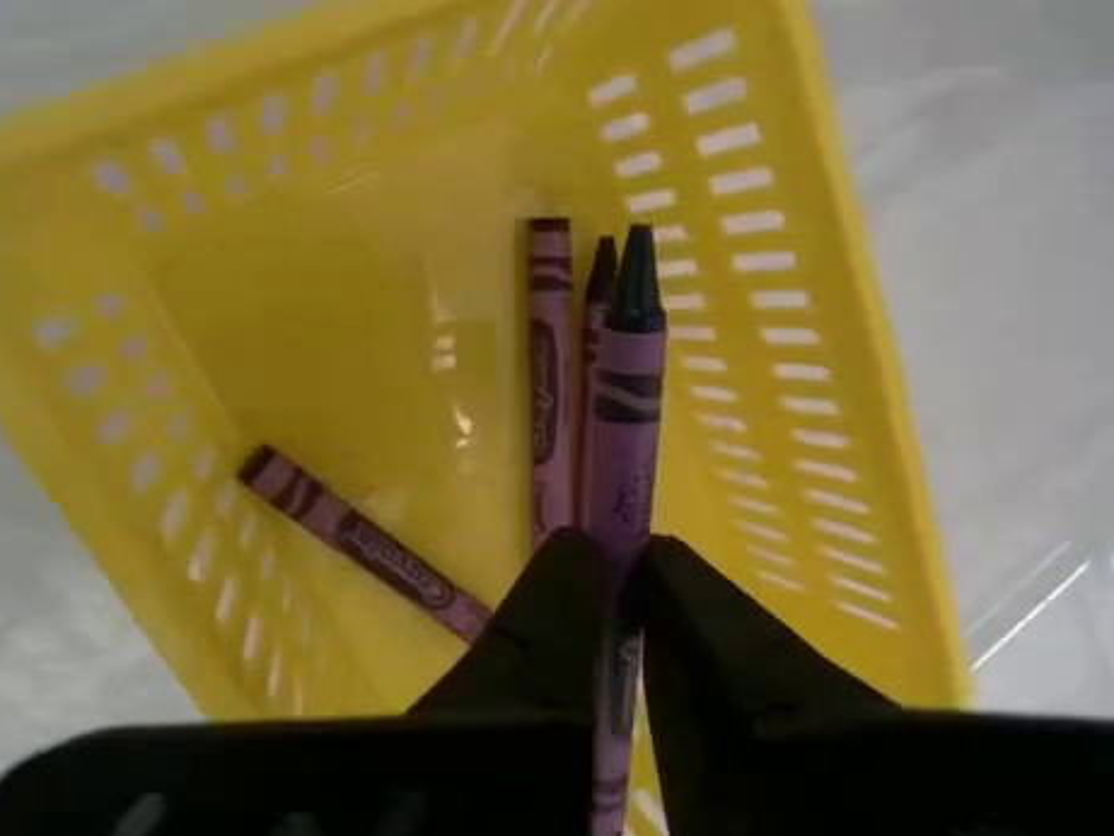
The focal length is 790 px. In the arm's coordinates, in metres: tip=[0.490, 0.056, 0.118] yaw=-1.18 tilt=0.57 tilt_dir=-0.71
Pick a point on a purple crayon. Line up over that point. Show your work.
Purple crayon: pixel (627, 387)
Spot straight below the gripper: (441, 499)
Offset right in the image ≈ -0.005 m (measured in the arm's xy plane; from this camera angle, the point appears right of the landing spot)
Offset up in the image ≈ 0.026 m
Image right, in the arm's axes = (cos(yaw), sin(yaw)) = (cos(-1.18), sin(-1.18)) = (0.381, -0.925)
Image up, in the arm's axes = (-sin(yaw), cos(yaw)) = (0.925, 0.381)
Move = offset right × image right + offset up × image up = -0.005 × (0.381, -0.925) + 0.026 × (0.925, 0.381) = (0.022, 0.015) m
Goal = tip + move = (0.490, 0.056) + (0.022, 0.015) = (0.512, 0.071) m
Length of the move = √(0.022² + 0.015²) = 0.027 m
Lined up before moving (within 0.02 m)? 0.027 ≥ 0.02, so no
